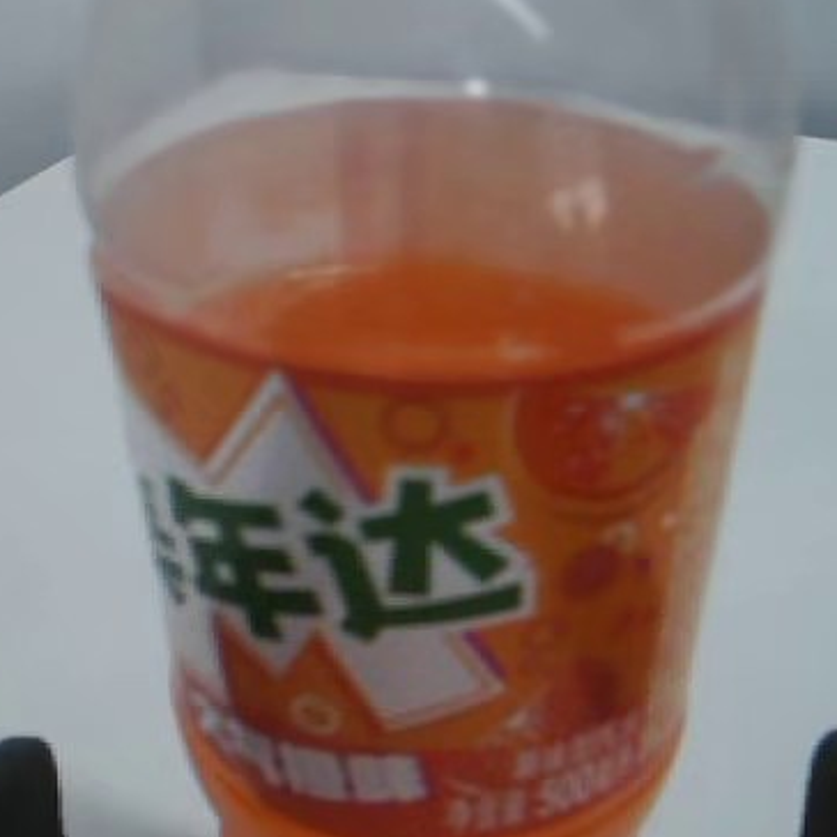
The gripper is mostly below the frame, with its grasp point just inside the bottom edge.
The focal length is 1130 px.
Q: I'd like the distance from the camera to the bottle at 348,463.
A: 3.4 inches
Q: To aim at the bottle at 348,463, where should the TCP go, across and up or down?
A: left 0.3 inches, up 1.8 inches
